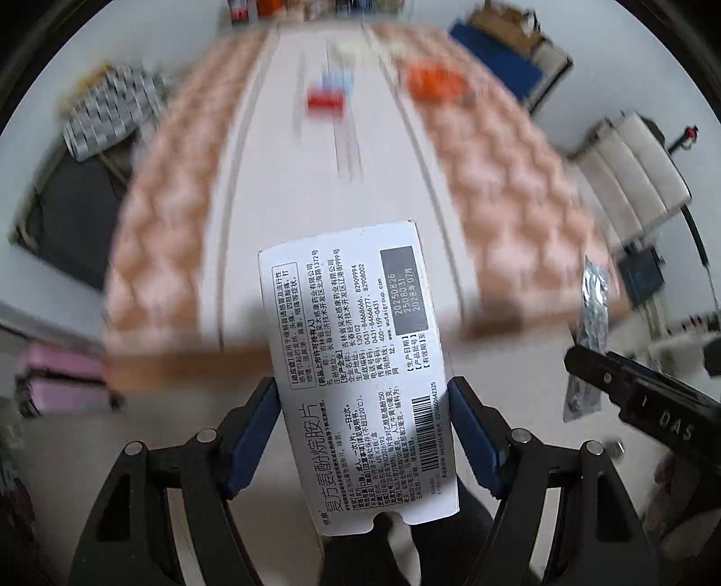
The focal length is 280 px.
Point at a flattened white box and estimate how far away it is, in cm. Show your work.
Pixel: (356, 370)
Endpoints: (278, 393), (444, 367)
Apparent size = √((444 − 278)² + (393 − 367)²) = 168 px
Physical size ≈ 7.2 cm
Distance = focal length × physical size / apparent size = 280 × 7.2 / 168 = 12.0 cm
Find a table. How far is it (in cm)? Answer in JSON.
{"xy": [316, 189], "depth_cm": 30.3}
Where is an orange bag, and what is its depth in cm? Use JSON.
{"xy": [433, 84], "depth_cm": 35.1}
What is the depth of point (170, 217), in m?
0.285
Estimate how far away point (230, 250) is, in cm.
27.8
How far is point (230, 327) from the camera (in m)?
0.256
